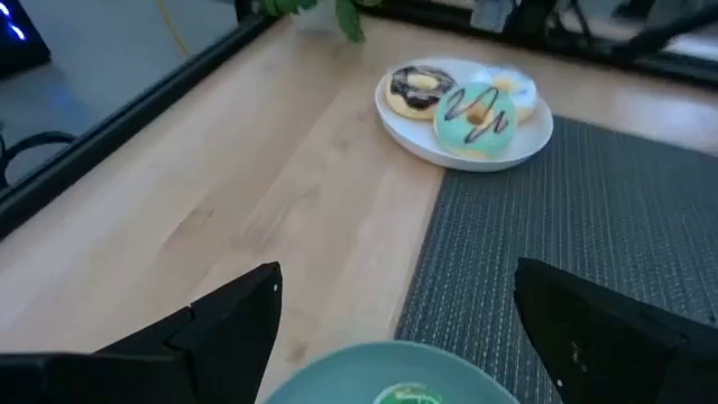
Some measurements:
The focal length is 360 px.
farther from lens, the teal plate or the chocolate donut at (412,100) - The chocolate donut.
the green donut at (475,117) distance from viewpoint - 14.2 inches.
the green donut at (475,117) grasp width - 3.1 inches.
